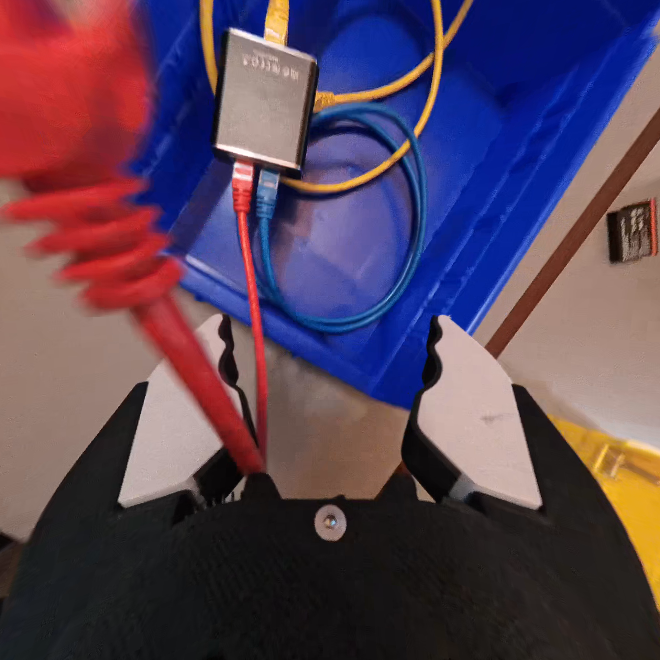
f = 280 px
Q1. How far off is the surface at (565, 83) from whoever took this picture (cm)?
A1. Roughly 19.4 centimeters from the viewpoint.

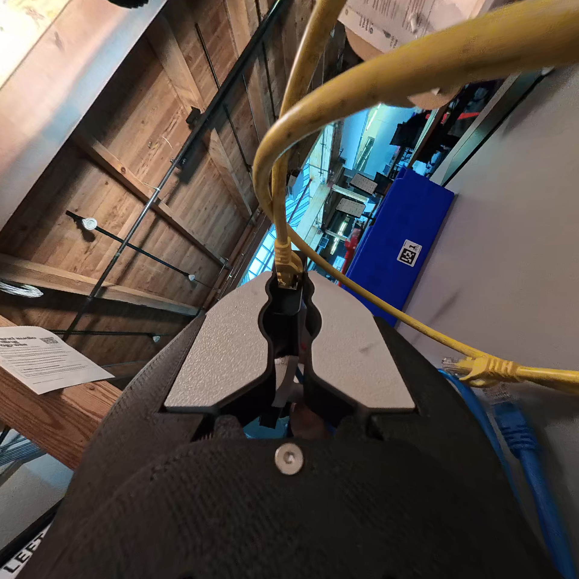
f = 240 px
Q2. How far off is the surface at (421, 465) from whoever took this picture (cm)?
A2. Roughly 4.9 centimeters from the viewpoint.

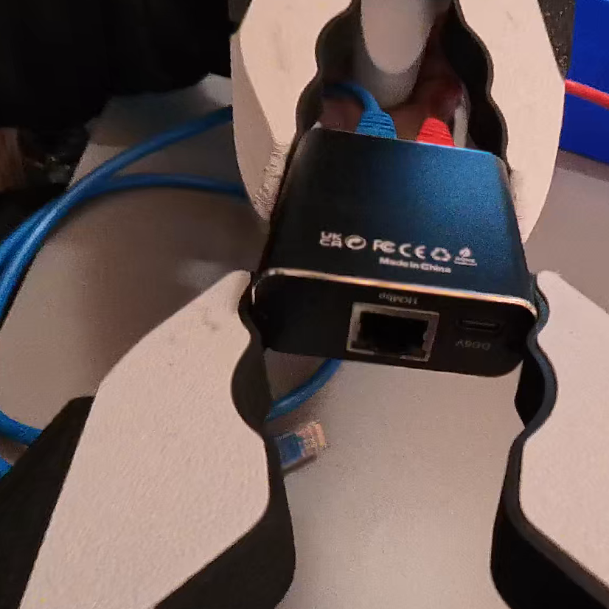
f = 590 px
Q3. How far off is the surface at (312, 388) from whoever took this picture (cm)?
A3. Roughly 23.1 centimeters from the viewpoint.

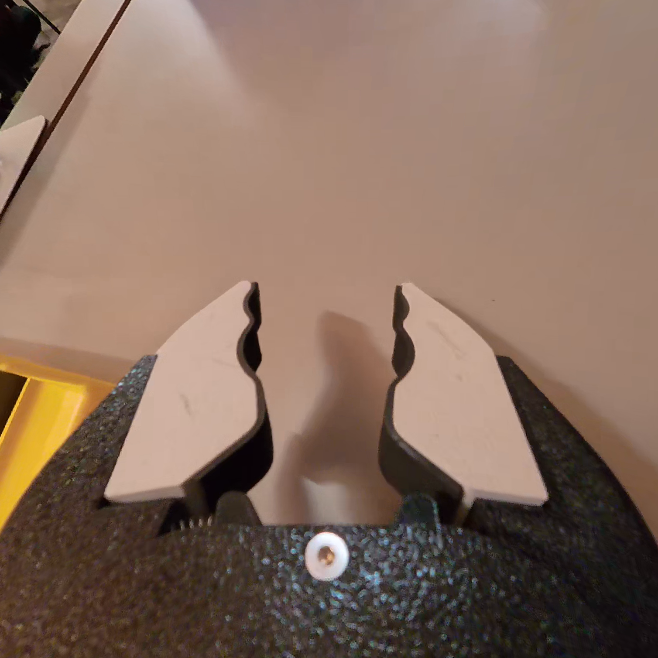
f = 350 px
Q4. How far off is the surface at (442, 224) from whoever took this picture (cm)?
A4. Roughly 15.9 centimeters from the viewpoint.

